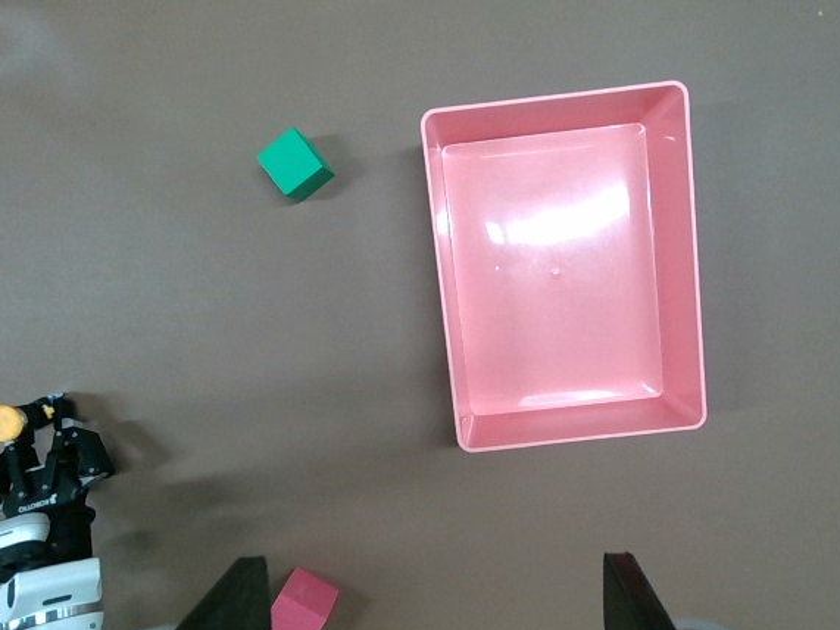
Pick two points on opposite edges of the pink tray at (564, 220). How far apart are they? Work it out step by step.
True size ≈ 32.5 cm
Opposite edges: (553, 96), (589, 438)
Size in the image = √((589 − 553)² + (438 − 96)²) = 344 px
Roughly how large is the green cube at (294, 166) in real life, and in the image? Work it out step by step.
True size ≈ 5.2 cm
Opposite edges: (275, 182), (315, 149)
Size in the image = √((315 − 275)² + (182 − 149)²) = 52 px
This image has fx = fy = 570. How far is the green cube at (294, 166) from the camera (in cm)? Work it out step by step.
Depth = focal length × true size ÷ size in the image = 570 × 5.2 ÷ 52 = 57.0 cm
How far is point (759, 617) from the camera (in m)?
0.683
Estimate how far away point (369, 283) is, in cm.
63.2
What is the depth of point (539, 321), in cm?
63.3
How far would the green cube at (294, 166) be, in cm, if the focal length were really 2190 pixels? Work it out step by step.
Depth = focal length × true size ÷ size in the image = 2190 × 5.2 ÷ 52 = 219.0 cm
